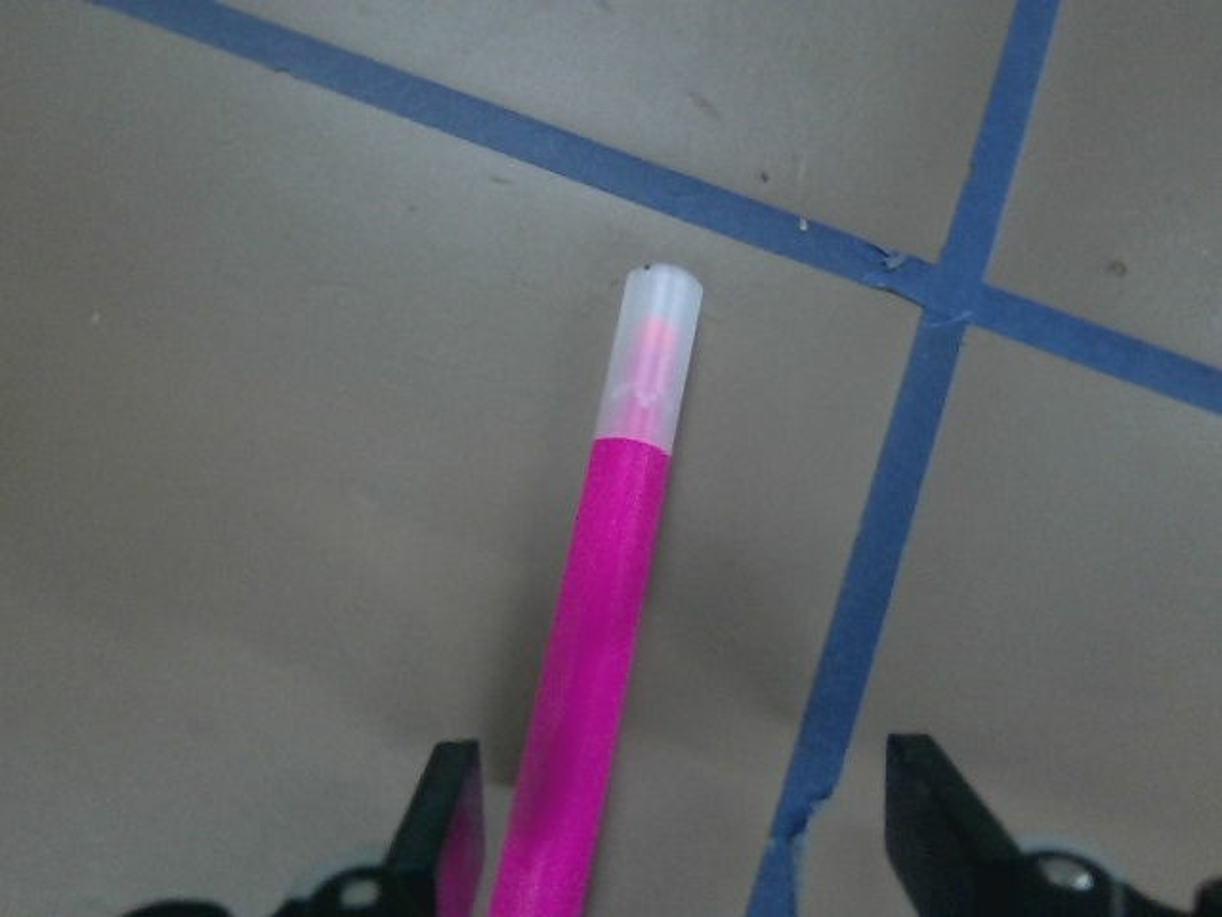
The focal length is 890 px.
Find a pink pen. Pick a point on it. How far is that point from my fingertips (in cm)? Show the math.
Where the fingertips would meet: at (680, 778), depth ≈ 16.0 cm
Pink pen: at (583, 686), depth ≈ 15.7 cm
Forward = object depth - fingertip depth = 15.7 - 16.0 = -0.3 cm
Right of the fingertips ≈ -1.7 cm
Down from the fingertips ≈ -1.7 cm
Total distance = sqrt(forward^2 + right^2 + down^2) = sqrt((-0.3)^2 + (-1.7)^2 + (-1.7)^2) = 2.4 cm
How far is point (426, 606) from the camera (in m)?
0.169
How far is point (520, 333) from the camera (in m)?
0.180
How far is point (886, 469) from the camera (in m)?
0.179
